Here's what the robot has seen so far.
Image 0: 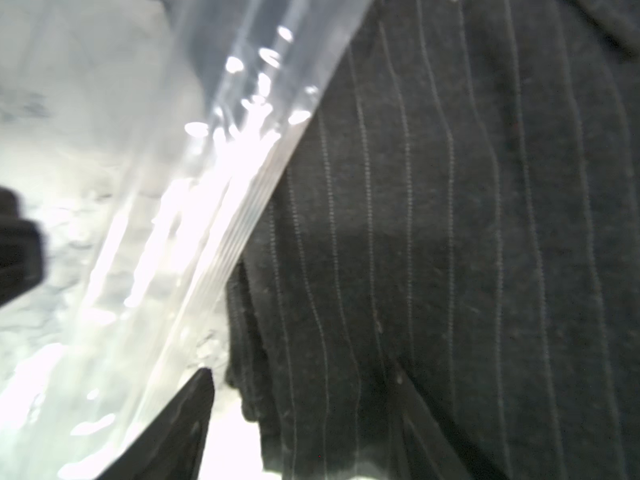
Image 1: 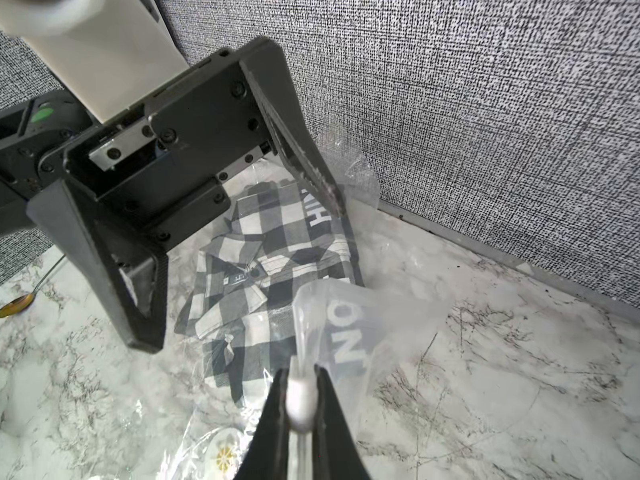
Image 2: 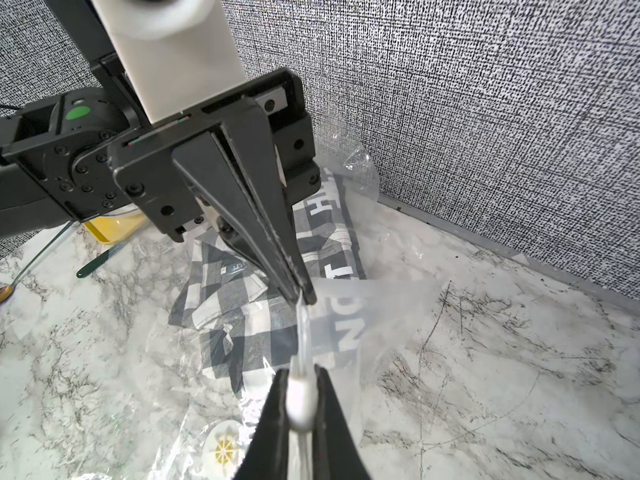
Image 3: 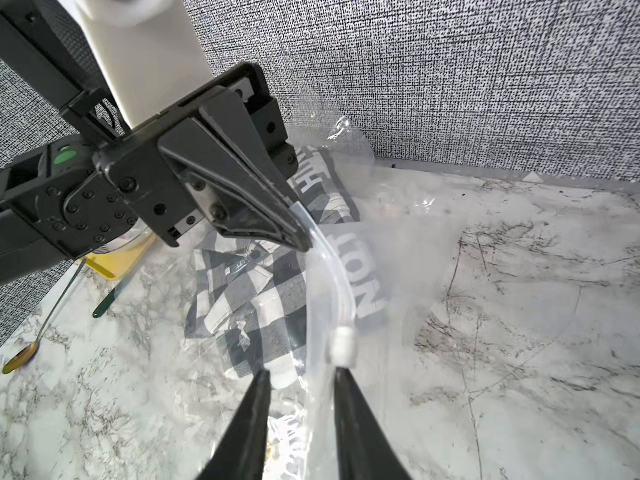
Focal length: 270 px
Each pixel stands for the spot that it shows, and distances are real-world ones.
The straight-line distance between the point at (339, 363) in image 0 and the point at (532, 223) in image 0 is eight centimetres.
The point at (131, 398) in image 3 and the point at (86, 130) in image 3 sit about thirty-seven centimetres from each other.
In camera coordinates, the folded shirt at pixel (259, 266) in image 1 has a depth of forty-one centimetres.
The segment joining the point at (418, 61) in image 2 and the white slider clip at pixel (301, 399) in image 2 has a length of forty-two centimetres.
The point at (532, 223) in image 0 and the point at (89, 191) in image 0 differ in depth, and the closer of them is the point at (532, 223) in image 0.
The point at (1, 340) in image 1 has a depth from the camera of forty-five centimetres.
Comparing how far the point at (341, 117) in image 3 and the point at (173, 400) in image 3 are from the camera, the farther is the point at (341, 117) in image 3.
